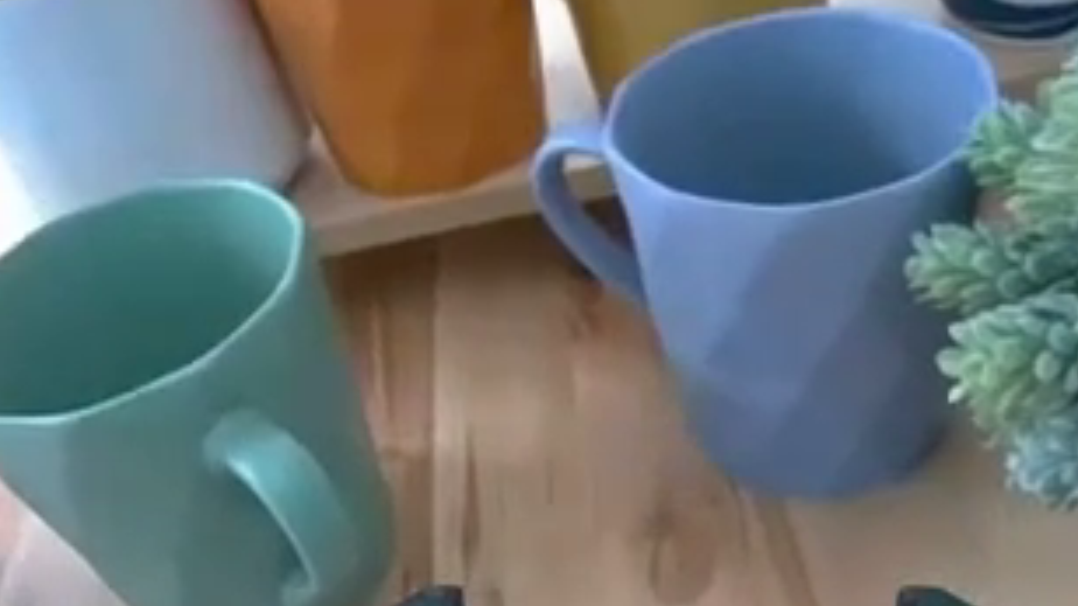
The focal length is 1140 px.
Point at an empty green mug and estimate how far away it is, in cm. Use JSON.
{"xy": [148, 404], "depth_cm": 22.8}
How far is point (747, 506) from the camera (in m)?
0.305
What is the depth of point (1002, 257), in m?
0.220
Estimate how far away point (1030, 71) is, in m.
0.351
